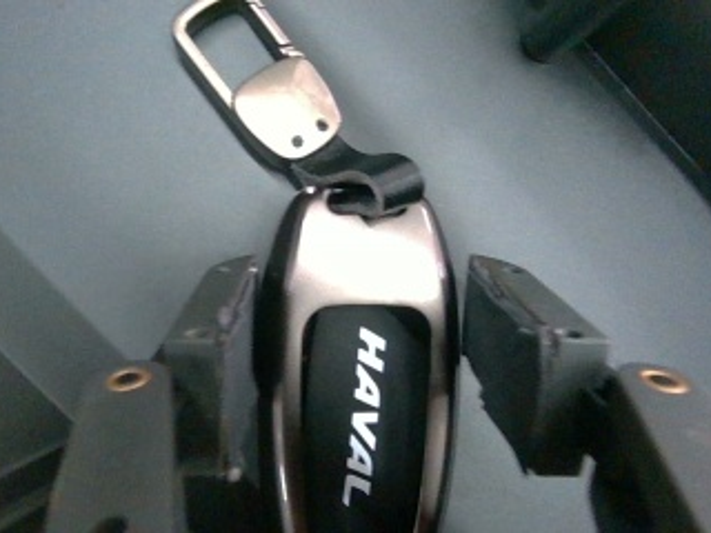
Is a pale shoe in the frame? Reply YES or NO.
NO
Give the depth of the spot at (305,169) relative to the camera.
10.6 cm
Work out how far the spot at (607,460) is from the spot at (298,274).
5.2 cm
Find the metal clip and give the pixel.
(258,67)
